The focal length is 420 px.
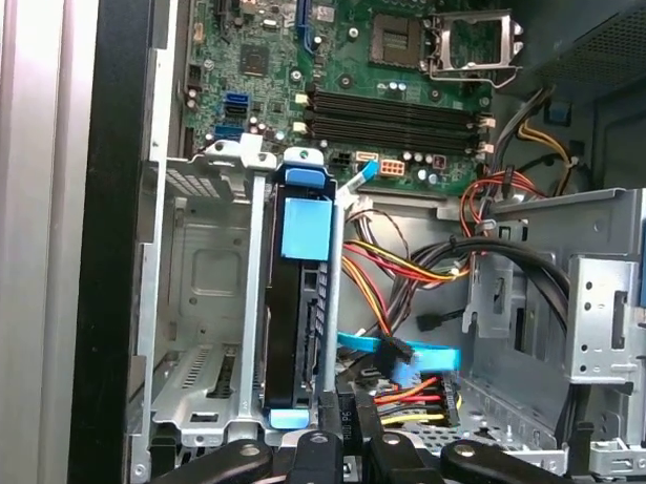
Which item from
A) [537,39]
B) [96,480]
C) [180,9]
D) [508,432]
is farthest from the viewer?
[537,39]

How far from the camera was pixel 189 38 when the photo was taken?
0.307 metres

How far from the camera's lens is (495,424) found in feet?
0.784

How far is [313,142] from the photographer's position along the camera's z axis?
0.320m

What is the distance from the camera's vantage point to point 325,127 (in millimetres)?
317

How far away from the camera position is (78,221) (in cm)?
31.1

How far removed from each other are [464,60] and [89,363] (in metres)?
0.335

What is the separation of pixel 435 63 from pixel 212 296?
255mm

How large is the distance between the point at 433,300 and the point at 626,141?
7.99 inches

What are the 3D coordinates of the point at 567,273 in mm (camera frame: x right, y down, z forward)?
(147, 19, 247)

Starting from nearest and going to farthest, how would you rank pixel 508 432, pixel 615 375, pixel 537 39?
pixel 615 375 → pixel 508 432 → pixel 537 39

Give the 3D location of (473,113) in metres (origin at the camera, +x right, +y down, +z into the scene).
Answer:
(0.120, -0.102, 0.331)

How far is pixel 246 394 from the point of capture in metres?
0.178

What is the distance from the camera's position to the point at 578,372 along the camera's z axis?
7.67 inches

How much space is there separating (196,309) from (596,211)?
27.4cm

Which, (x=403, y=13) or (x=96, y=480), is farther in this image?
(x=403, y=13)

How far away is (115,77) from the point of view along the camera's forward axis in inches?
6.00

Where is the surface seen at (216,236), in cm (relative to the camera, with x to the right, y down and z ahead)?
(-8.2, -0.4, 32.3)

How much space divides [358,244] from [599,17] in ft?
0.652

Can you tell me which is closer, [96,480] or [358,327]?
[96,480]

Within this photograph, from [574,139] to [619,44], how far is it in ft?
0.360

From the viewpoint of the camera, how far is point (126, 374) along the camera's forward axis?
0.501ft

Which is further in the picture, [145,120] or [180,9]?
[180,9]
